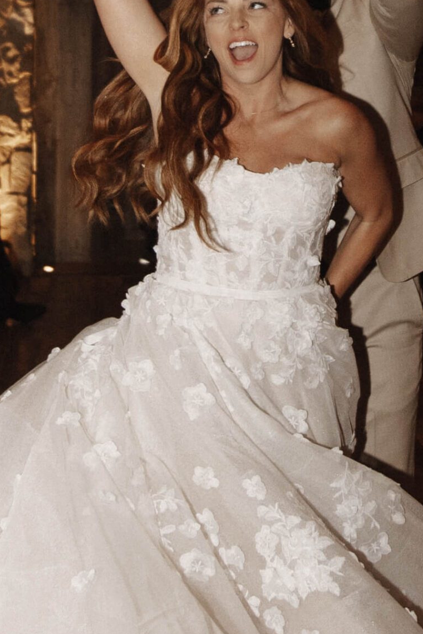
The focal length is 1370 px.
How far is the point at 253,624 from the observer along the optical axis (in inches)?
71.8

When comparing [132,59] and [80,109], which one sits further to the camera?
[80,109]

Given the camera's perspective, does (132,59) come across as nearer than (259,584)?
No

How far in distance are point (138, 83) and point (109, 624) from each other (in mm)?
945

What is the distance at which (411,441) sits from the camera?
8.87 feet

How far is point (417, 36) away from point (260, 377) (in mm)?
791

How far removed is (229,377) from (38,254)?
778 cm

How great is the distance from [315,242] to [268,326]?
0.19 m

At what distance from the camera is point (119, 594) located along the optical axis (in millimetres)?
1777

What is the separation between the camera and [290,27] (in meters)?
2.26

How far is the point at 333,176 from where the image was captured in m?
2.24

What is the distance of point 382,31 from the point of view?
8.25ft

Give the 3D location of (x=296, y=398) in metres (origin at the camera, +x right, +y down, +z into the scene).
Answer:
(0.13, 0.13, 2.12)

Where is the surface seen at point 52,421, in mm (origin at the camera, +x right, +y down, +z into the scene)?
(-235, 154, 2028)

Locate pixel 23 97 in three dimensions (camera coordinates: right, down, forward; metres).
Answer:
(-1.22, -1.42, 8.95)

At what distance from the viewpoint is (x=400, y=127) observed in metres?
2.56

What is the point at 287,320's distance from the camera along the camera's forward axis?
7.07 feet

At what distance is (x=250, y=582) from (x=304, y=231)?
0.61 metres

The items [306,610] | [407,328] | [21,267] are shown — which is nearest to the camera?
[306,610]

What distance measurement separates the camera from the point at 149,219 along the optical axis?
2.42m

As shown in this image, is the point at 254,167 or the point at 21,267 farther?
the point at 21,267

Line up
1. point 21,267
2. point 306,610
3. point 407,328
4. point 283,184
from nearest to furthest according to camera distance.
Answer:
point 306,610 < point 283,184 < point 407,328 < point 21,267

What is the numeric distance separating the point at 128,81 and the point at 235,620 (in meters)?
0.96
